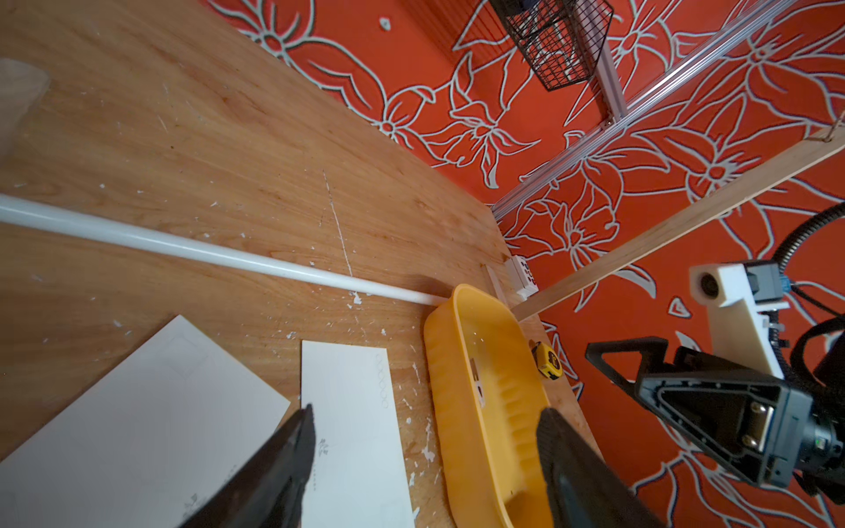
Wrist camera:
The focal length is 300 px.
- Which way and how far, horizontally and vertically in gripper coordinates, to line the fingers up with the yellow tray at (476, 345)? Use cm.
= 7.3 right; 22.0 down
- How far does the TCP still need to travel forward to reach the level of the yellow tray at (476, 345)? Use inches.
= 10.7
